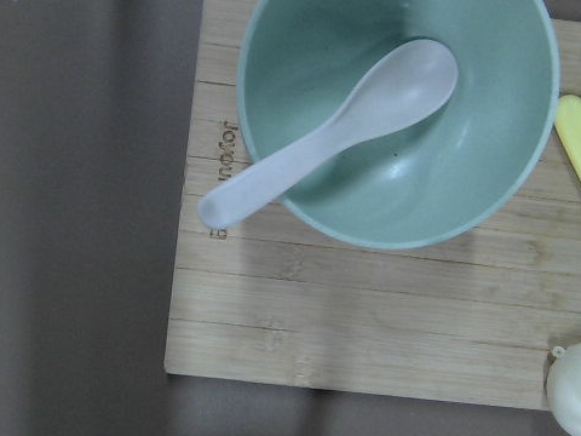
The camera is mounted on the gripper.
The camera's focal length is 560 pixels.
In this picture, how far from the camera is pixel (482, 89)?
0.268 meters
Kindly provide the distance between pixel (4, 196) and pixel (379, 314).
0.243 meters
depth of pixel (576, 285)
0.346 meters
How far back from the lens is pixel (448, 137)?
0.279 meters
